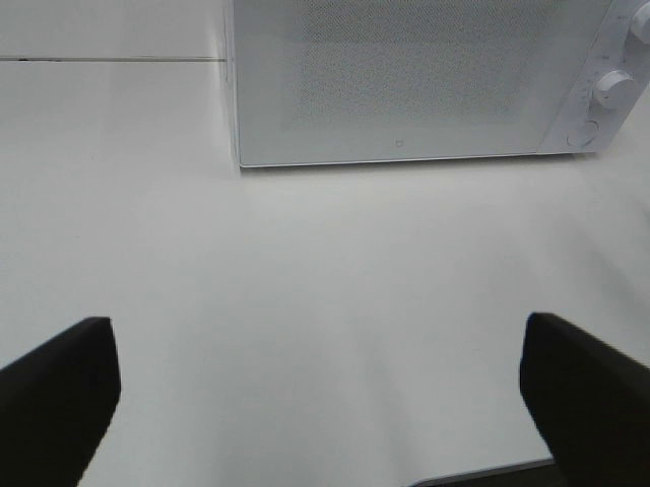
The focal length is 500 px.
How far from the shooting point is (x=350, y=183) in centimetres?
52.7

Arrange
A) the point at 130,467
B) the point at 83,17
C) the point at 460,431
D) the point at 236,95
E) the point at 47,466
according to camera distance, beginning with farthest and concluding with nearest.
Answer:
the point at 83,17, the point at 236,95, the point at 460,431, the point at 130,467, the point at 47,466

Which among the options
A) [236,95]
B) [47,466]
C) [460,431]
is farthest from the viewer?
[236,95]

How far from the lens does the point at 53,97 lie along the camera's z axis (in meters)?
0.583

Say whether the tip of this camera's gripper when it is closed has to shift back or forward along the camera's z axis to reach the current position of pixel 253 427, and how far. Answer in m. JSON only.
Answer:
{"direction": "forward", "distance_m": 0.234}

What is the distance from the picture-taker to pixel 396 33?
424 millimetres

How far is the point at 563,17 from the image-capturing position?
0.452 m

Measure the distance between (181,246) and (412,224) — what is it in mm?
222

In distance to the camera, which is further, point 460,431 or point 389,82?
point 389,82

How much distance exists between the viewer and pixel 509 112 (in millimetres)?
509

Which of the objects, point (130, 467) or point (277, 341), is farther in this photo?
point (277, 341)

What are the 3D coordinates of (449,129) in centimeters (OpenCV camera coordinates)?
(12.9, -9.4, 51.3)

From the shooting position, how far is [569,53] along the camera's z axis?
0.480 metres

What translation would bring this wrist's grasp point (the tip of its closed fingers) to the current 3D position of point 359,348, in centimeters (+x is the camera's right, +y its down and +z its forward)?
(2.9, 7.0, 28.1)

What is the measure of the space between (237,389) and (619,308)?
1.106 feet

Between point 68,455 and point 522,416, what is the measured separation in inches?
13.98

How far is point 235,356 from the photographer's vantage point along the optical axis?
1.276 ft

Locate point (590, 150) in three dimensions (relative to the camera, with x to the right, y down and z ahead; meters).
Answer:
(0.300, -0.080, 0.568)

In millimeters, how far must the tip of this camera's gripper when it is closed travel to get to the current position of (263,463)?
258

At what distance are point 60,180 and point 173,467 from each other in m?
0.306

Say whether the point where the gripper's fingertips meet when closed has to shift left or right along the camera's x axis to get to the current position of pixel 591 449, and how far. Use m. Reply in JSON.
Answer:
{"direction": "right", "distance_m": 0.051}

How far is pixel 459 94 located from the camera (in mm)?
483

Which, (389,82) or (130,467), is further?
(389,82)

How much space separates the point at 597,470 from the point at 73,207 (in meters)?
0.481

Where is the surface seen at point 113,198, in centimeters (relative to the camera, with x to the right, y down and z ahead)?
(-20.3, -2.2, 48.7)

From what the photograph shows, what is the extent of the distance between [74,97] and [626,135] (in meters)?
0.663

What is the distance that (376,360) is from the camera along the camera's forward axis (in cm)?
39.6
